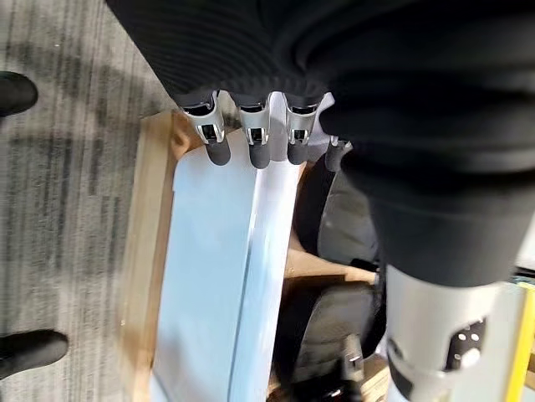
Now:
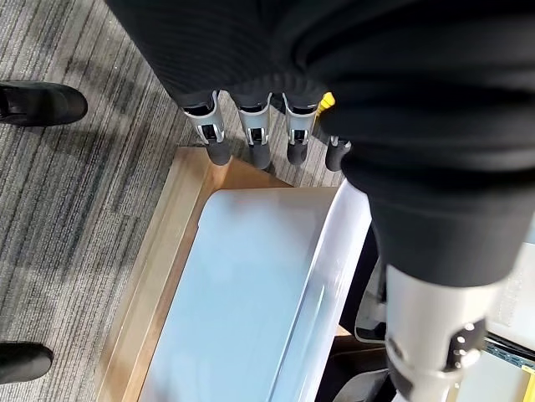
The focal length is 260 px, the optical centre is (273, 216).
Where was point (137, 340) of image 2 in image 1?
[140, 305]
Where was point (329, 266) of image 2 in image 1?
[274, 173]
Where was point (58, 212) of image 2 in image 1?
[35, 202]
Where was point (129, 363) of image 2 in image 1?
[137, 328]
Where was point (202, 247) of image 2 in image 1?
[181, 207]
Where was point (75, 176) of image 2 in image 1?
[43, 163]
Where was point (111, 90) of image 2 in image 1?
[57, 69]
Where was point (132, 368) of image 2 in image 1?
[141, 331]
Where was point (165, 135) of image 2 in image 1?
[124, 109]
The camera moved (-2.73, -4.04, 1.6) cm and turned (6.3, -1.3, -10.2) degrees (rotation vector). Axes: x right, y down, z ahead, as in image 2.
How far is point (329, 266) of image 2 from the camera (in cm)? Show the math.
Match in image 1: (274, 173)
Lens distortion: small
With the camera's turn undone = (274, 173) rotated by (-6.3, 1.3, 10.2) degrees = (285, 203)
Disparity in y = 203 − 266 = -63 px
Pixels from centre = 203 − 216 = -13 px
Depth = (focal length × move down − pixels from centre × move ahead) ÷ disparity = (260 × (-4.04) − (-13) × 1.6) ÷ (-63) = (-1050.4 − (-20.8)) ÷ (-63) = -1029.6 ÷ (-63) = 16.3 cm
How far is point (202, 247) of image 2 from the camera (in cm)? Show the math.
Match in image 1: (181, 207)
Lens distortion: small
With the camera's turn undone = (181, 207) rotated by (-6.3, 1.3, 10.2) degrees = (188, 220)
Disparity in y = 220 − 247 = -27 px
Pixels from centre = 220 − 216 = 4 px
Depth = (focal length × move down − pixels from centre × move ahead) ÷ disparity = (260 × (-4.04) − 4 × 1.6) ÷ (-27) = (-1050.4 − 6.4) ÷ (-27) = -1056.8 ÷ (-27) = 39.1 cm
